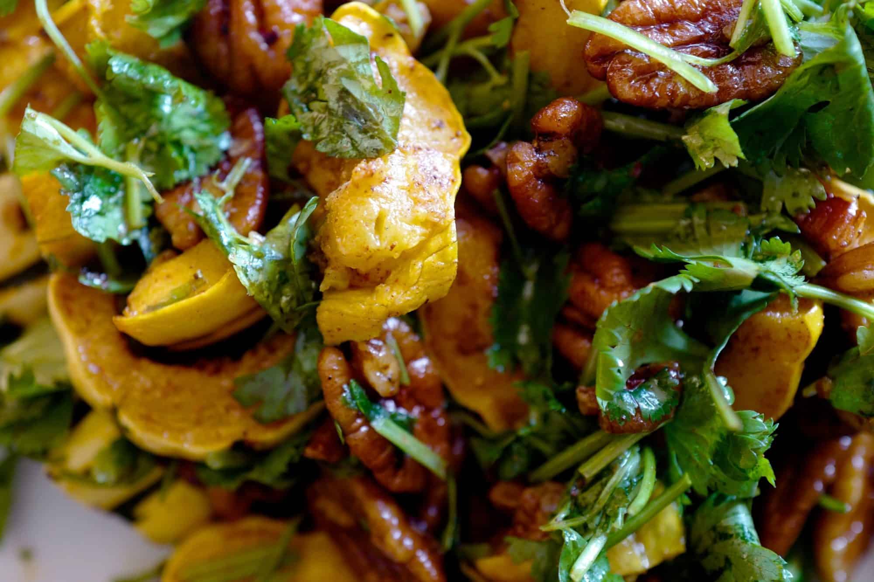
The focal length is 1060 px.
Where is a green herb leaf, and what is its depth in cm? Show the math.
Pixel: (157, 117)
Endpoints: (87, 51), (215, 163)
Apparent size = √((215 − 87)² + (163 − 51)²) = 170 px
True size ≈ 3.3 cm
Depth = focal length × true size / apparent size = 1060 × 3.3 / 170 = 20.6 cm
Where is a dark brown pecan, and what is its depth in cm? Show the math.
Pixel: (404, 400)
Endpoints: (383, 327), (416, 489)
Apparent size = √((416 − 383)² + (489 − 327)²) = 165 px
True size ≈ 3.3 cm
Depth = focal length × true size / apparent size = 1060 × 3.3 / 165 = 21.2 cm
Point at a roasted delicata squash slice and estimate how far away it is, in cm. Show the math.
Pixel: (156, 385)
Endpoints: (49, 309), (279, 440)
Apparent size = √((279 − 49)² + (440 − 309)²) = 265 px
True size ≈ 5.2 cm
Depth = focal length × true size / apparent size = 1060 × 5.2 / 265 = 20.8 cm
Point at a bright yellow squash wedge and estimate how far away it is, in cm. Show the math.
Pixel: (188, 301)
Endpoints: (112, 318), (244, 288)
Apparent size = √((244 − 112)² + (318 − 288)²) = 135 px
True size ≈ 2.5 cm
Depth = focal length × true size / apparent size = 1060 × 2.5 / 135 = 19.6 cm
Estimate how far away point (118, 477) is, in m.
0.233
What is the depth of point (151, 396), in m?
0.208
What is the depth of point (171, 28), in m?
0.206
